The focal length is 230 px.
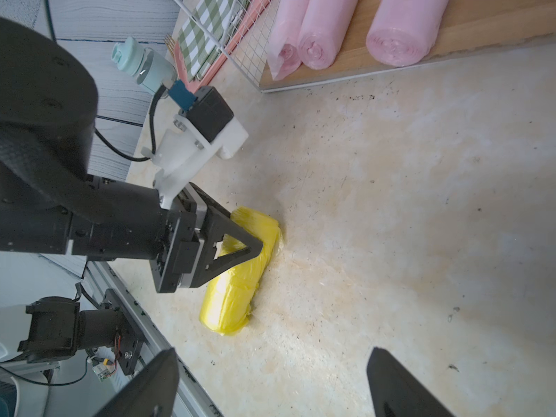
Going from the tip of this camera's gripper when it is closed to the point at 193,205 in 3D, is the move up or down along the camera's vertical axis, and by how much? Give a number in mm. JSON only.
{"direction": "up", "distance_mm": 57}

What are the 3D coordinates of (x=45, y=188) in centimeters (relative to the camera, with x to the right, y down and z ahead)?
(-11.1, -0.9, 11.0)

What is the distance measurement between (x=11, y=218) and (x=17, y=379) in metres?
0.710

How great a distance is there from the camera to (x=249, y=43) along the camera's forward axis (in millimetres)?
395

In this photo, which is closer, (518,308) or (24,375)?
(518,308)

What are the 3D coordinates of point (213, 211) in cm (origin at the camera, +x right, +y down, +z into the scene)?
(-5.2, 0.3, 18.6)

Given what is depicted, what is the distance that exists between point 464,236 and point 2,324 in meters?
0.551

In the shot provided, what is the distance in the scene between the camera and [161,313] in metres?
0.380

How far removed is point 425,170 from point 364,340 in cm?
14.2

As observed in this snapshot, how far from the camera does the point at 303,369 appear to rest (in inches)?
8.57

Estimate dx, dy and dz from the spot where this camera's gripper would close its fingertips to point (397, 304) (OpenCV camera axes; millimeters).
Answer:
(96, 17, 93)

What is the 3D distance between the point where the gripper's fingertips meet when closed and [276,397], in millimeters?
183

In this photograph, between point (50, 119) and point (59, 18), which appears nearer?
point (50, 119)

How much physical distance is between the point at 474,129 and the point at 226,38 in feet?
1.341

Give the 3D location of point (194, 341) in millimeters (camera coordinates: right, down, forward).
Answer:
(-117, 175, 317)

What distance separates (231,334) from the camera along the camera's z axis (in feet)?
0.784

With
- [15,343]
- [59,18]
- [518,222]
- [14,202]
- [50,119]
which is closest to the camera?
[50,119]

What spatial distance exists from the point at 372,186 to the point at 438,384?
0.148 metres

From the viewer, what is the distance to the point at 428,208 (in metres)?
0.188

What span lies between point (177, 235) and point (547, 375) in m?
0.243

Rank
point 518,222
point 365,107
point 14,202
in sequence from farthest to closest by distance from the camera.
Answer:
point 365,107 > point 518,222 > point 14,202

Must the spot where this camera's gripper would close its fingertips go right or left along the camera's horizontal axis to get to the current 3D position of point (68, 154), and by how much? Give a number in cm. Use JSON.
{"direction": "left", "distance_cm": 9.7}

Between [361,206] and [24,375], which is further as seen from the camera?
[24,375]

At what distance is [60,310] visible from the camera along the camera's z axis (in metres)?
0.368

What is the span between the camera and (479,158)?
177 millimetres

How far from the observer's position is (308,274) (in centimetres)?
23.6

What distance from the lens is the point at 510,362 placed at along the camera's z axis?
0.466 ft
